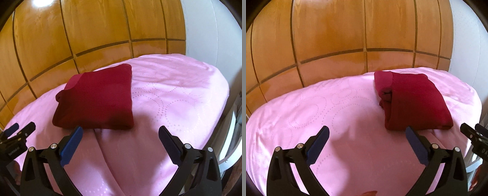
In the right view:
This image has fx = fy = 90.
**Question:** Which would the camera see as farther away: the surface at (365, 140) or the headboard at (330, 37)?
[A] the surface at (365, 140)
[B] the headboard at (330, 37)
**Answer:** B

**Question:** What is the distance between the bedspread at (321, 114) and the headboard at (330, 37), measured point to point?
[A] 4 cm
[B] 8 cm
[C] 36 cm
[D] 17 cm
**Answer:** C

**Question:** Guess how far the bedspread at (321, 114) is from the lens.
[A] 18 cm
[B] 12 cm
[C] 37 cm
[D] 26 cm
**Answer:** D

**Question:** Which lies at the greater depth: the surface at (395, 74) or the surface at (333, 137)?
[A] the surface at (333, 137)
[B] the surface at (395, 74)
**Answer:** B

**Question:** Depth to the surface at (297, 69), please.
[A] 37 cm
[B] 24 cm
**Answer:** A

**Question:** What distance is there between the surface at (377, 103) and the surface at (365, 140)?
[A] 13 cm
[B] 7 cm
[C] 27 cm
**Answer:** A

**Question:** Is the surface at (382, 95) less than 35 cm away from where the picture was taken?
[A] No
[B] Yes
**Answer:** B

